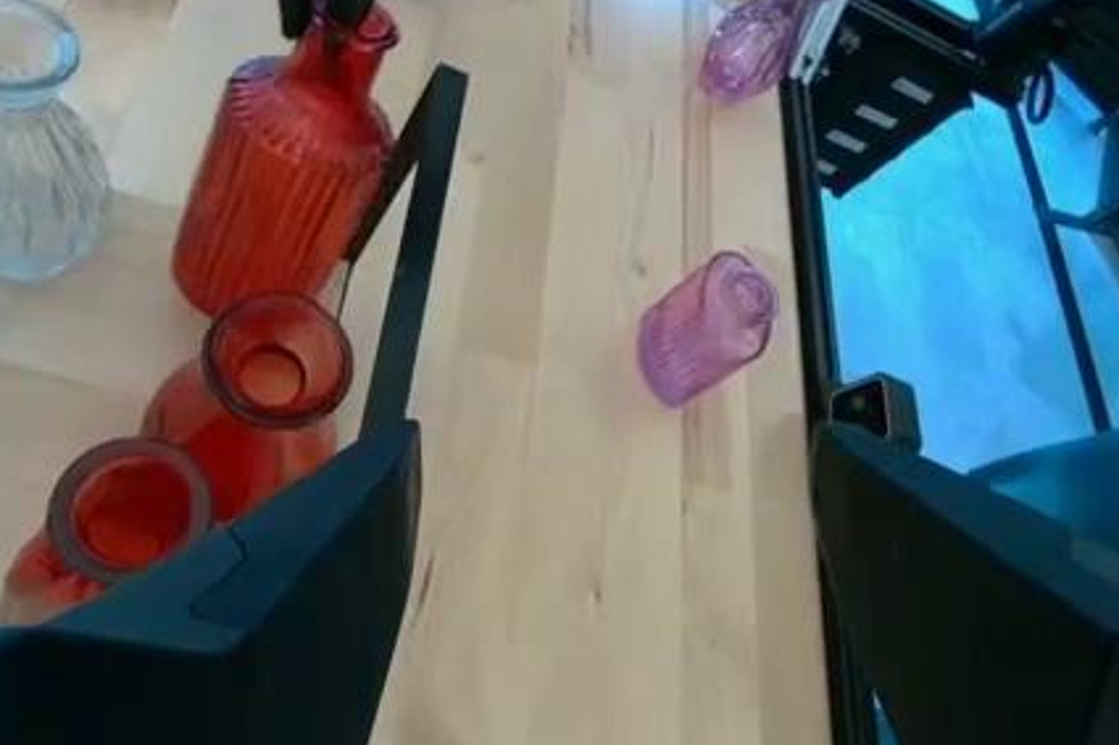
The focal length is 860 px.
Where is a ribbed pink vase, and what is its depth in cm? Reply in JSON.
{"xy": [704, 327], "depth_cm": 44.8}
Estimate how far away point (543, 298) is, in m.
0.484
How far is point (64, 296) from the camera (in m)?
0.328
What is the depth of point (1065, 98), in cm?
286.6
